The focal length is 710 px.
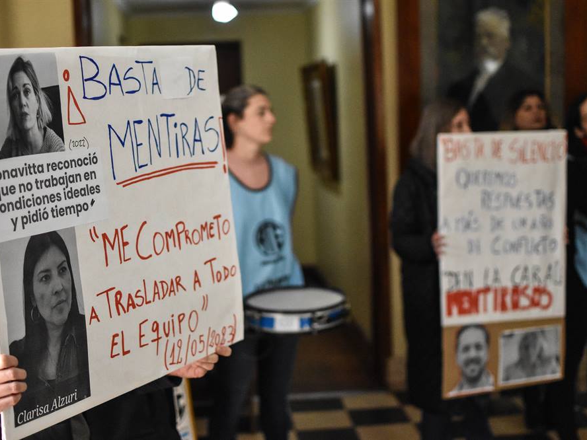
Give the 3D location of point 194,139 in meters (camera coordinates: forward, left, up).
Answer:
(1.41, 0.20, 0.16)

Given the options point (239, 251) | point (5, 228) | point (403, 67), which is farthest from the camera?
point (403, 67)

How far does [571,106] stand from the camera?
2794mm

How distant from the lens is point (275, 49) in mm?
6526

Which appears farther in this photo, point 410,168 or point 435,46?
point 435,46

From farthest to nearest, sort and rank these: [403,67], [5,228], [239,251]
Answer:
[403,67]
[239,251]
[5,228]

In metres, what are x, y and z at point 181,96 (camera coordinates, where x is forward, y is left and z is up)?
(1.38, 0.22, 0.24)

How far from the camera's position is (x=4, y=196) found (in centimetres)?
103

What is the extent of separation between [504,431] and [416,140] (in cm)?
137

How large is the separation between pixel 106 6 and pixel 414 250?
2686 mm

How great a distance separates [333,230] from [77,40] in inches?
118

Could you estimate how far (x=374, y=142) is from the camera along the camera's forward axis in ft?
11.2

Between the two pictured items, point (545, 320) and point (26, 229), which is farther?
point (545, 320)

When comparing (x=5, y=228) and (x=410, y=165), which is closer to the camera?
(x=5, y=228)

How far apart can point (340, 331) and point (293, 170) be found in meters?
2.60

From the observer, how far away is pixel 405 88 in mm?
3278

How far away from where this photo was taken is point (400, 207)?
2420 mm

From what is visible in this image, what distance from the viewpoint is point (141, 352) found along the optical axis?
50.6 inches

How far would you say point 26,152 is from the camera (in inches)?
42.1

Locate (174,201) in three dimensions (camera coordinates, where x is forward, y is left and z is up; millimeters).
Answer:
(1358, 229, 35)

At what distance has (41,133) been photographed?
109 centimetres

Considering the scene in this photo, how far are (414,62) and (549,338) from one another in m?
1.40

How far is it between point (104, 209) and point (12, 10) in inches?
83.0
